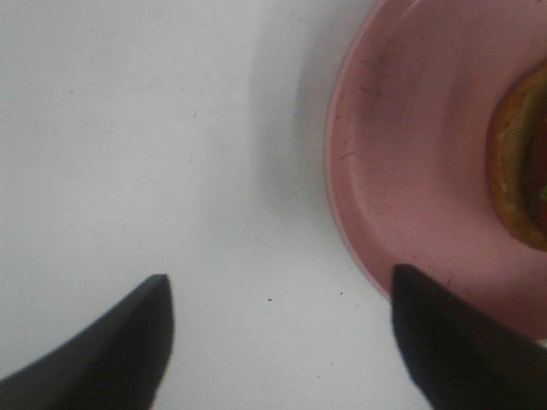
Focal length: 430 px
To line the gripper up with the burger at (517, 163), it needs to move 0.117 m to the right.
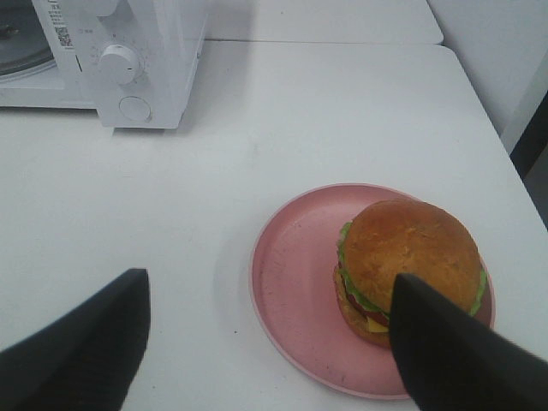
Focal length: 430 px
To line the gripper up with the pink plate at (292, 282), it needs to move 0.021 m to the right.
